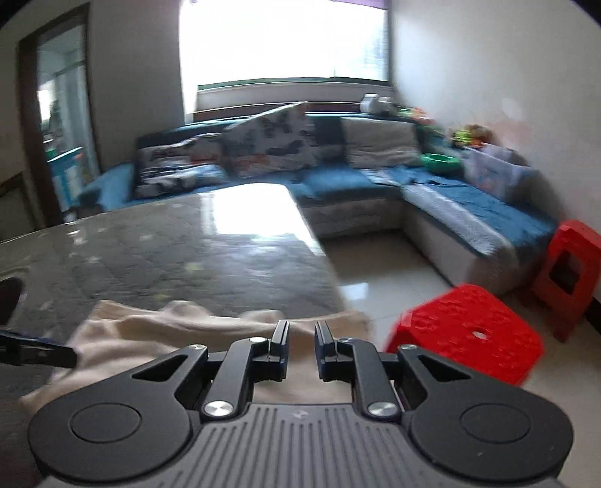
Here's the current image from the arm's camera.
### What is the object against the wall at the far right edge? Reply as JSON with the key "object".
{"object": "red plastic stool"}

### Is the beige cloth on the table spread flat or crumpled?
The beige cloth is crumpled.

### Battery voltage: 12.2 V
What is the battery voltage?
The battery voltage is 12.2 V.

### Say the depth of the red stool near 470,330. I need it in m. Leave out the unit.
0.467

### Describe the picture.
A black gripper points over a dark table with a crumpled beige cloth, with red plastic stools and a blue corner sofa with cushions under a bright window beyond.

